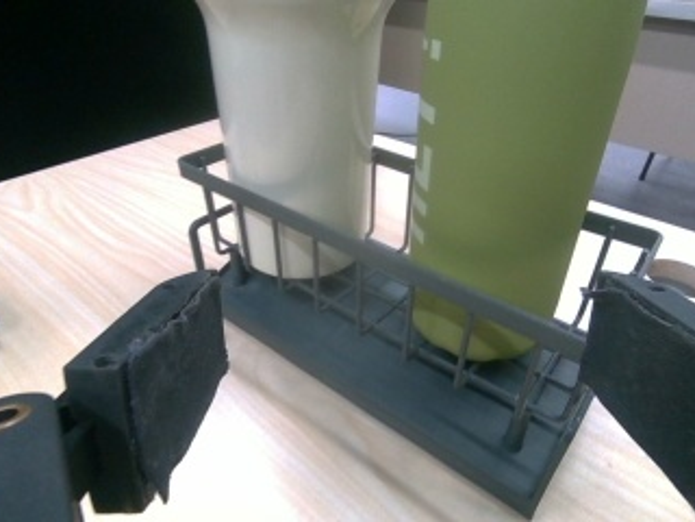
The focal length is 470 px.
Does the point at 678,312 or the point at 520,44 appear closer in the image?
the point at 678,312

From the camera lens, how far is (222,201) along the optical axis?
440 millimetres

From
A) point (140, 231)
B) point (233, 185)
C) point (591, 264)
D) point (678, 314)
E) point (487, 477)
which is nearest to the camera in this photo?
point (678, 314)

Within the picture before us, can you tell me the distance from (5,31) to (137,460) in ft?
2.499

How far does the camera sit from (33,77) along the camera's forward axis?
25.95 inches

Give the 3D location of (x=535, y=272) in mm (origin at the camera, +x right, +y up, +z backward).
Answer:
(72, -5, -180)

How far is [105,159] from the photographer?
1.700ft

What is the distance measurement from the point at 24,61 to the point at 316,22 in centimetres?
64.3

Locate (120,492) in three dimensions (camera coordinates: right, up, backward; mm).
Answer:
(-32, -33, -68)

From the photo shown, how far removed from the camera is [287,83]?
0.676 feet

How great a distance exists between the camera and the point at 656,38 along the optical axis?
129.3cm

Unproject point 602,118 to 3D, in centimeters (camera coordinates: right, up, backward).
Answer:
(8.3, 4.6, -15.1)

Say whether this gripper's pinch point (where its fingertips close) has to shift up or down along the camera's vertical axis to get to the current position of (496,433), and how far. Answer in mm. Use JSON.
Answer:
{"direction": "down", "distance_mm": 74}

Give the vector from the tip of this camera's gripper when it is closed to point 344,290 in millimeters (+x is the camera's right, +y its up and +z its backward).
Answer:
(-14, -11, -175)

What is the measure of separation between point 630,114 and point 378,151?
58.02 inches

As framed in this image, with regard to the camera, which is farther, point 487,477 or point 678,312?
point 487,477

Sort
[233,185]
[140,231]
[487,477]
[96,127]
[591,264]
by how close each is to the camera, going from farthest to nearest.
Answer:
[96,127], [140,231], [591,264], [233,185], [487,477]

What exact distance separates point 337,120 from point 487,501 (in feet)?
0.613

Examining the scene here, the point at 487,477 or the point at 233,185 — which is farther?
the point at 233,185

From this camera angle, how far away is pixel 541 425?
21.6 centimetres

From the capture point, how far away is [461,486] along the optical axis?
21.6 centimetres

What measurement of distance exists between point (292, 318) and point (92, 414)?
8.66 inches

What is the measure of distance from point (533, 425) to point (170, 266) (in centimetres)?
27.1

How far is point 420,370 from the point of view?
245 mm

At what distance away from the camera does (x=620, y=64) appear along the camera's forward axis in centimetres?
14.3

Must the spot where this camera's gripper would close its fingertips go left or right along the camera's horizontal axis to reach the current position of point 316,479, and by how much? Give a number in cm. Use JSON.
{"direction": "left", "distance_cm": 2.6}

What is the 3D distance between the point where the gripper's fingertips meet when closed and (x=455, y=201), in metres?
0.073
